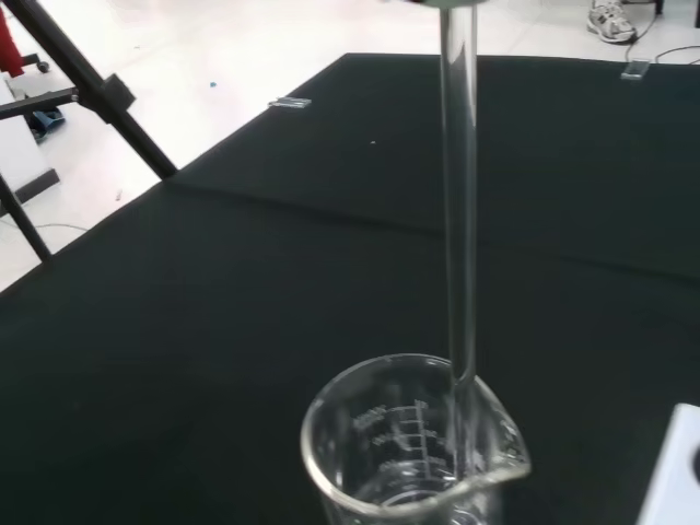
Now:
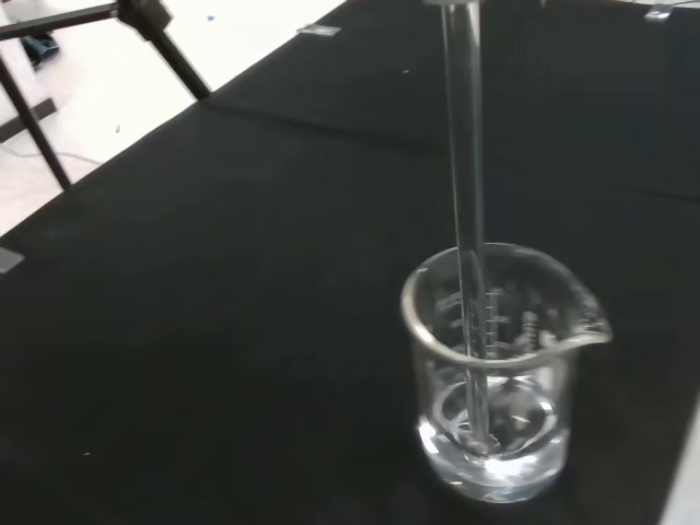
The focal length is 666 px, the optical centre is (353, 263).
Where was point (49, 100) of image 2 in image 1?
[51, 171]
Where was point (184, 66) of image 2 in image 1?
[147, 145]
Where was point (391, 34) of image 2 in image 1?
[360, 106]
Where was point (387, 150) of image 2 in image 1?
[346, 228]
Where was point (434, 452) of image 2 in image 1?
out of view
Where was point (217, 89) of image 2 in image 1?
[183, 166]
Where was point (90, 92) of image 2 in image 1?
[94, 160]
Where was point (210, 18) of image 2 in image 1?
[213, 84]
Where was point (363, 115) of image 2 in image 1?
[325, 191]
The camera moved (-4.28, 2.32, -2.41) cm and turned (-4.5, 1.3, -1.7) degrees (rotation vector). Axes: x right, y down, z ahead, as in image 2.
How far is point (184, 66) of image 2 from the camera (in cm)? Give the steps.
In image 1: (147, 145)
Lens distortion: small
Corrected for the turn = (147, 145) rotated by (4.5, -1.3, 1.7) degrees = (131, 83)
Shift in x = 131 - 184 = -53 px
Pixels from centre = 131 - 353 = -222 px
Depth = (focal length * move right - pixels from centre * move ahead) / shift = (666 * (-4.28) - (-222) * (-2.41)) / (-53) = (-2850.48 - 535.02) / (-53) = -3385.5 / (-53) = 63.9 cm
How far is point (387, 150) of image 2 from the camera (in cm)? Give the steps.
In image 1: (346, 228)
Lens distortion: small
Corrected for the turn = (346, 228) rotated by (4.5, -1.3, 1.7) degrees = (333, 175)
Shift in x = 333 - 387 = -54 px
Pixels from centre = 333 - 353 = -20 px
Depth = (focal length * move right - pixels from centre * move ahead) / shift = (666 * (-4.28) - (-20) * (-2.41)) / (-54) = (-2850.48 - 48.2) / (-54) = -2898.68 / (-54) = 53.7 cm
